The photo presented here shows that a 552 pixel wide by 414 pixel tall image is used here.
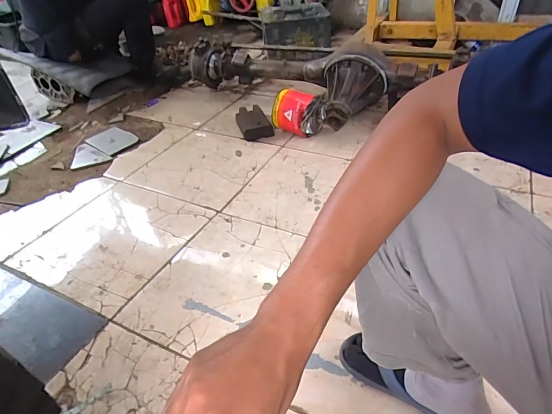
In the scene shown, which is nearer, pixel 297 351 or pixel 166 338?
pixel 297 351

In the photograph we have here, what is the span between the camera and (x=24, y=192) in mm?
1250

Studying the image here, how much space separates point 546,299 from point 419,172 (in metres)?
0.188

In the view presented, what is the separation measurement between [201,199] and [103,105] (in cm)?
93.3

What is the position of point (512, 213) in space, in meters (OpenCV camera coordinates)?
(0.232, 0.007, 0.345)

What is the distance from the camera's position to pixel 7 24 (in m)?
2.168

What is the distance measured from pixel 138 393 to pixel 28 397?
389mm

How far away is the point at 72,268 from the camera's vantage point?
0.955 m

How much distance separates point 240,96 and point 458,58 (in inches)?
38.79

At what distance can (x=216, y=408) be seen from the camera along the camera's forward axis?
0.242 meters

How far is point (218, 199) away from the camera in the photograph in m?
1.158

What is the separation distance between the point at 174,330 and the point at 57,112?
1.386 metres

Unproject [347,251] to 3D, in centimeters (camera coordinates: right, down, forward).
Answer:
(5.8, 3.6, 29.2)

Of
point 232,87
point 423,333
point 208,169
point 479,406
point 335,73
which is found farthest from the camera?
point 232,87

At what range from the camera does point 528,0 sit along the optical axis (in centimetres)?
199.7

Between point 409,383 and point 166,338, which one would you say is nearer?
point 409,383

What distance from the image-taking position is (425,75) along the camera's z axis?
1444mm

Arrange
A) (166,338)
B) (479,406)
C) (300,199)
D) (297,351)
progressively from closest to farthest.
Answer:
(297,351) < (479,406) < (166,338) < (300,199)

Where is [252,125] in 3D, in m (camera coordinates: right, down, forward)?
(-0.089, -0.316, 1.429)

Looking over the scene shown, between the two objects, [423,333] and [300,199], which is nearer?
[423,333]

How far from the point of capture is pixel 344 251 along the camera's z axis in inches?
11.44

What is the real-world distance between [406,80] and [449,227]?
1276 mm

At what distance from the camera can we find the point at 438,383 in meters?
0.514
